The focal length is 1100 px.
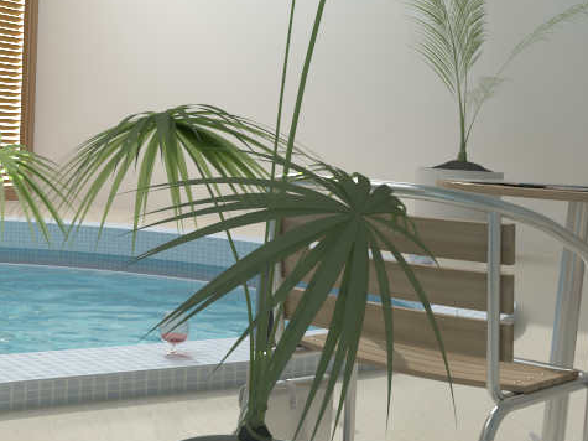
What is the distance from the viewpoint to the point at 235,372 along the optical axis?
3516 mm

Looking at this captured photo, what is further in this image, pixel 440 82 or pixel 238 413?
pixel 440 82

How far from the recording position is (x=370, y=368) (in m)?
3.95

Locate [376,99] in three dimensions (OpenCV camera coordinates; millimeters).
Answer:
(715, -1047, 9849)

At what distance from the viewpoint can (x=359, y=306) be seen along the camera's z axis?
122cm

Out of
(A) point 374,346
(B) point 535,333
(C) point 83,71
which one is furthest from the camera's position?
(C) point 83,71

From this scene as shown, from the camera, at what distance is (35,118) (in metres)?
11.4

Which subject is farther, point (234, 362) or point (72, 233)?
point (72, 233)

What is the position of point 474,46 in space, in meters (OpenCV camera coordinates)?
(1.36, -1.32, 8.69)

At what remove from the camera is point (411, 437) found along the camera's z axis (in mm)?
3061

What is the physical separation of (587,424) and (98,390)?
149 centimetres

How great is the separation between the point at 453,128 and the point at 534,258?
145 centimetres

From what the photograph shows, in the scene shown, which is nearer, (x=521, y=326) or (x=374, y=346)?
(x=374, y=346)

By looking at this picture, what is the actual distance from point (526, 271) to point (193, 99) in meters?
4.18

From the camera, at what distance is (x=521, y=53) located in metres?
9.31

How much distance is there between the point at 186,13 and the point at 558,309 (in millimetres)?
8297

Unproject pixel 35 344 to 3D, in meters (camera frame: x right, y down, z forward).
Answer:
(-1.25, 0.60, 5.21)

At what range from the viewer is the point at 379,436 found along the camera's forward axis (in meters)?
3.05

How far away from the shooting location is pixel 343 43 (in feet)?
32.7

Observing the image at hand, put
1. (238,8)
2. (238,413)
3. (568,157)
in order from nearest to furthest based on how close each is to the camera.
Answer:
1. (238,413)
2. (568,157)
3. (238,8)

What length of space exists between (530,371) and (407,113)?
24.9 feet

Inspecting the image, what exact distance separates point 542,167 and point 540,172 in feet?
0.14

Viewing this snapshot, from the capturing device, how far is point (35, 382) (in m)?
3.05
